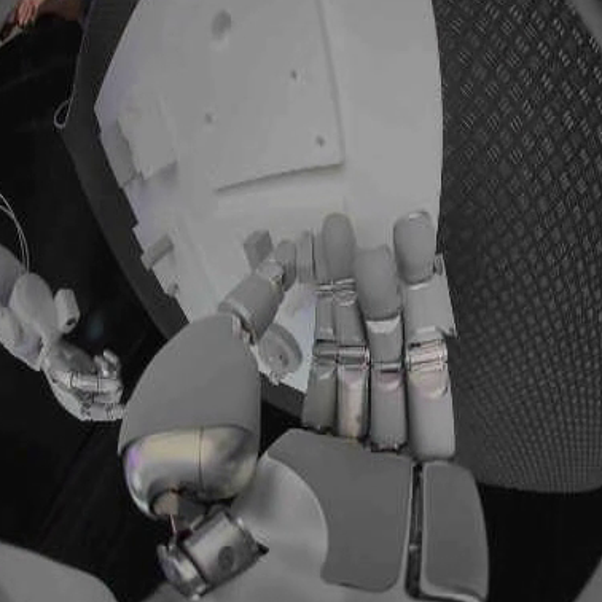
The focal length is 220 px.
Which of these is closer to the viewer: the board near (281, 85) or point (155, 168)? Closer: the board near (281, 85)
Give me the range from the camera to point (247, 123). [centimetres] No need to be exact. Roughly 10 centimetres from the viewpoint.
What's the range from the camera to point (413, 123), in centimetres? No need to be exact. Depth: 7 centimetres.
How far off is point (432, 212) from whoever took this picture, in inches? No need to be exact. It's roughly 3 inches from the lens.
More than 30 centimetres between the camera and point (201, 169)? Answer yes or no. No.
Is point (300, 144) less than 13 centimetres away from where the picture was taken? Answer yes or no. Yes.
